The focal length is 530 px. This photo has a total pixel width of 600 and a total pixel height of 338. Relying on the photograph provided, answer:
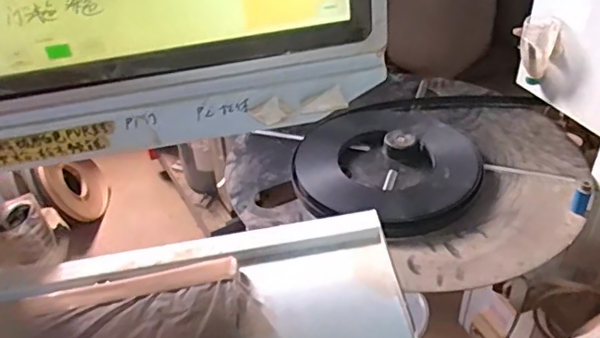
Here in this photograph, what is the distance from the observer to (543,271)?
1.200 metres

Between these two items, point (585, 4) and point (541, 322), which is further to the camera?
point (541, 322)

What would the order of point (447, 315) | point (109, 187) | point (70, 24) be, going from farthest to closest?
point (109, 187)
point (447, 315)
point (70, 24)

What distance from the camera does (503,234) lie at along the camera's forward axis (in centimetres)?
93.9

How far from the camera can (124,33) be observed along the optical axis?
1.998 ft

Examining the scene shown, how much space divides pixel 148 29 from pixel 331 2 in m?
0.213

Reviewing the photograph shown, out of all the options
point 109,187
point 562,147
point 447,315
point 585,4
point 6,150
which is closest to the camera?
point 6,150

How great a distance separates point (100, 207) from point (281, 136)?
1642 millimetres

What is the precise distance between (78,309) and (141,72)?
0.318 metres

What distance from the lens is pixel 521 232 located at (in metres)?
0.941

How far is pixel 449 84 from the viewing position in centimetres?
139.4

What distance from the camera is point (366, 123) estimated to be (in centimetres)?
121.2

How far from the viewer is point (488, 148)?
3.760 ft

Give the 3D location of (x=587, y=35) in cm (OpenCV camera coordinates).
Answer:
(54.2, -25.1, 100.7)

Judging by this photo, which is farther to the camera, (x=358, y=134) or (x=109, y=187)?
(x=109, y=187)

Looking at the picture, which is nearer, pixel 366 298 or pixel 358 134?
pixel 366 298

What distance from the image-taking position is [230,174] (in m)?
1.126

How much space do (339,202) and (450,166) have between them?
0.233 meters

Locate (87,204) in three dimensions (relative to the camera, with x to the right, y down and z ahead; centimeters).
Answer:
(-97.3, 16.3, 244.3)

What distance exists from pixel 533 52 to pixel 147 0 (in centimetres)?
82.1

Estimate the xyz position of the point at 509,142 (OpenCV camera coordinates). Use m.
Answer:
(0.455, -0.057, 1.164)

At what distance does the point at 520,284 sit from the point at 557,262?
11.2cm

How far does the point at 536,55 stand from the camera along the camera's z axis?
1092 mm
